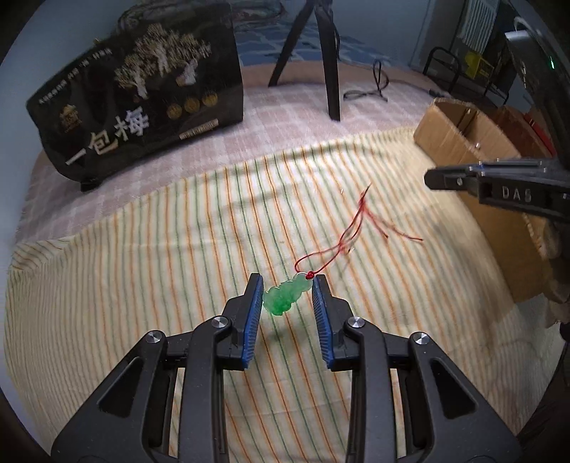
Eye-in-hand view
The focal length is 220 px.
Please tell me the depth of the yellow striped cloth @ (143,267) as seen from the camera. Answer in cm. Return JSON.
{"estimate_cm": 14.6}
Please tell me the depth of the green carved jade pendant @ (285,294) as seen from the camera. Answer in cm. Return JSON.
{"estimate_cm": 12.2}
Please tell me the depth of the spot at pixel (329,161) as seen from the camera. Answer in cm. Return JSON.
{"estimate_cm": 20.7}
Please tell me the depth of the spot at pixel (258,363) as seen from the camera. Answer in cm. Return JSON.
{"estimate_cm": 12.2}
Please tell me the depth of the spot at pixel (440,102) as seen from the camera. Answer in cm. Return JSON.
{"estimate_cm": 19.7}
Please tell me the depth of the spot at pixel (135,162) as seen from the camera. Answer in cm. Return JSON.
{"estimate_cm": 20.6}
